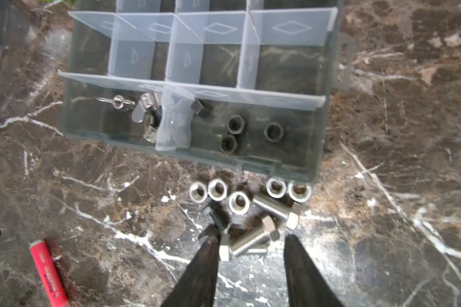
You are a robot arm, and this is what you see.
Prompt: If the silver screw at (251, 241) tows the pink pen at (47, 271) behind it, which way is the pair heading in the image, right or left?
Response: right

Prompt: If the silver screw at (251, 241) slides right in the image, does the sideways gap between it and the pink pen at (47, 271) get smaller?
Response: no

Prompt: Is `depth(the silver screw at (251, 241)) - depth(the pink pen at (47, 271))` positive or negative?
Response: negative

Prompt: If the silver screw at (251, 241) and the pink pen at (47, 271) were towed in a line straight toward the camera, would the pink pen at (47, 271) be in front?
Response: no

